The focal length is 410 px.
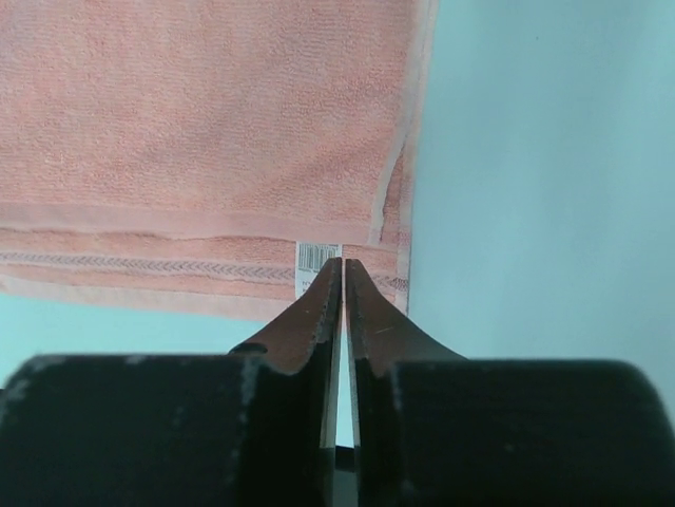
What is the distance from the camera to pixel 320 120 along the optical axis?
9.22 inches

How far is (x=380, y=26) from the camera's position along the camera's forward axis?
215 mm

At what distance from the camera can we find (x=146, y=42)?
0.238 meters

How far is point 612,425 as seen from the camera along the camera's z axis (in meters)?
0.033

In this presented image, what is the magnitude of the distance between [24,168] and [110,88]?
91 mm

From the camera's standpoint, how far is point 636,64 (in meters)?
0.198

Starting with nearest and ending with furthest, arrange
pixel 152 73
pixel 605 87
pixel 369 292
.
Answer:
1. pixel 369 292
2. pixel 605 87
3. pixel 152 73

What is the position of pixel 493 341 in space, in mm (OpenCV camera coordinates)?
(94, 56, 252)

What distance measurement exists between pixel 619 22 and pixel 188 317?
30.5cm

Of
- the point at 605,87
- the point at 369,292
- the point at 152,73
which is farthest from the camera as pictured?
the point at 152,73

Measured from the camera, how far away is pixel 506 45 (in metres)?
0.208

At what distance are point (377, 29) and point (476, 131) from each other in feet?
0.246

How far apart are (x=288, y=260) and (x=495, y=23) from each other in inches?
6.81

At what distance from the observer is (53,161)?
0.900 ft

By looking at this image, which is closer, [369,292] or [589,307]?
[369,292]

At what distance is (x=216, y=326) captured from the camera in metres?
0.292

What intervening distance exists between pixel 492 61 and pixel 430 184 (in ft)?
0.227

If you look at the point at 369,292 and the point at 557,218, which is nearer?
the point at 369,292

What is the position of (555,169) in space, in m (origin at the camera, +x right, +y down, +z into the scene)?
(0.114, -0.042, 0.217)

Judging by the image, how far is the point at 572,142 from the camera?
0.694ft

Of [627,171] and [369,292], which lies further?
[627,171]

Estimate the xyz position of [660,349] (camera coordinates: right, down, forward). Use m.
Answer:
(0.183, 0.057, 0.231)

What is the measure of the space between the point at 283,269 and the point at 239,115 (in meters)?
0.097
